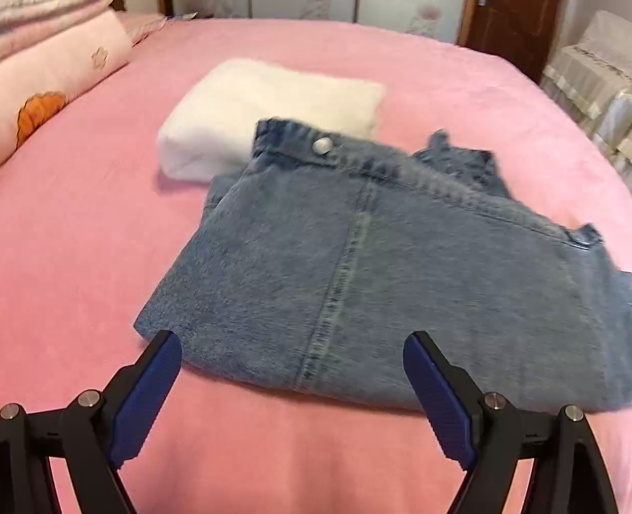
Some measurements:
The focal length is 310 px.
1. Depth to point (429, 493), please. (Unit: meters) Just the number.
0.170
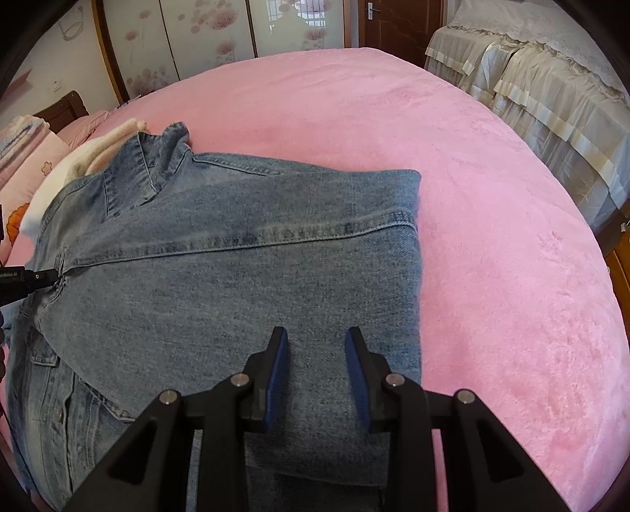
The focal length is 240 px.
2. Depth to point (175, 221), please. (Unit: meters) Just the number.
0.184
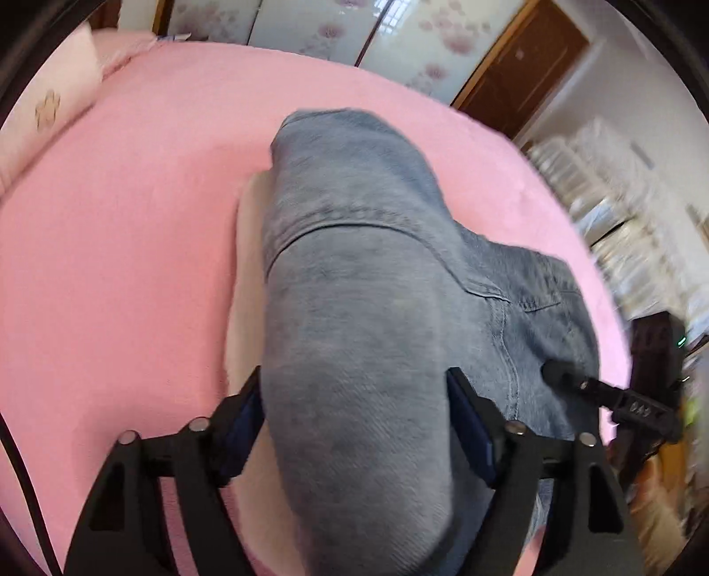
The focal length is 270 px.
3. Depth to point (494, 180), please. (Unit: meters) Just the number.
0.624
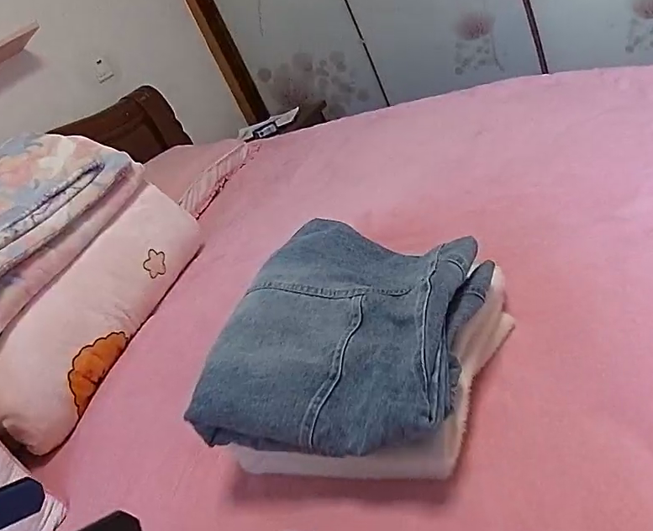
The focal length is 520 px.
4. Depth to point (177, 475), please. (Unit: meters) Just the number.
0.582
